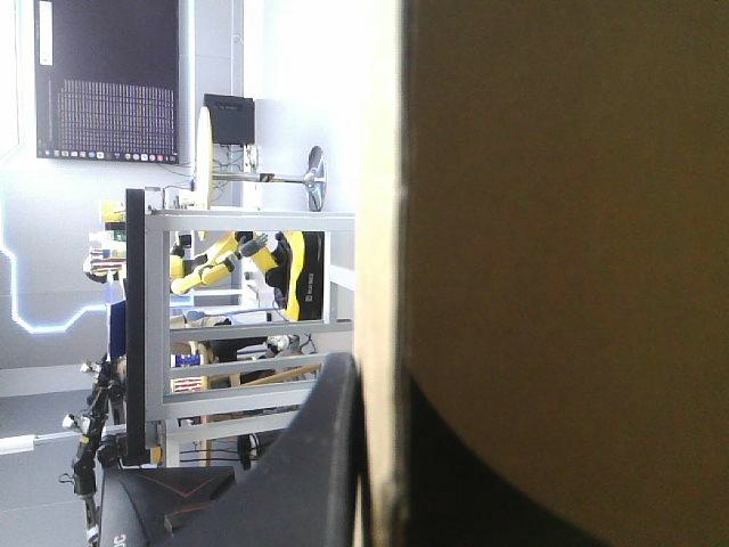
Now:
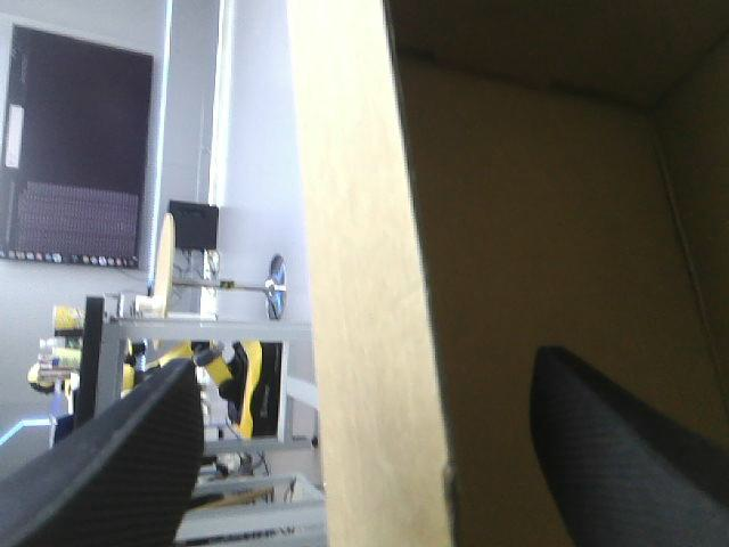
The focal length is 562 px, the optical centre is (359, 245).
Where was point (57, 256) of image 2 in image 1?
[100, 154]
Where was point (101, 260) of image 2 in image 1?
[143, 156]
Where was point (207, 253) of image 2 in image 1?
[246, 147]
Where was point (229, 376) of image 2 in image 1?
[274, 265]
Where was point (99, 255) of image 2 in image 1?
[140, 152]
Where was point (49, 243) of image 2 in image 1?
[91, 141]
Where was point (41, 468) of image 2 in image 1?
on the gripper
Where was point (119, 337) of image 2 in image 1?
[162, 229]
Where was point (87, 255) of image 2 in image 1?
[128, 152]
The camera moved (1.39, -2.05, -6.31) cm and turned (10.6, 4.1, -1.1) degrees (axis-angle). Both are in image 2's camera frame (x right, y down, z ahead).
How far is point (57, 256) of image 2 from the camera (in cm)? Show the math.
In image 1: (100, 154)
Lens distortion: small
With the camera's turn undone = (100, 154) rotated by (-10.6, -4.1, 1.1) degrees = (54, 252)
Parallax in y = 252 − 256 = -4 px, too small to triangulate
Estimated depth ≈ 377.7 cm
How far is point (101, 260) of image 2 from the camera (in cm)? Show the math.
In image 1: (143, 156)
Lens distortion: small
With the camera's turn undone = (143, 156) rotated by (-10.6, -4.1, 1.1) degrees = (99, 255)
Parallax in y = 255 − 260 = -5 px, too small to triangulate
Estimated depth ≈ 391.3 cm
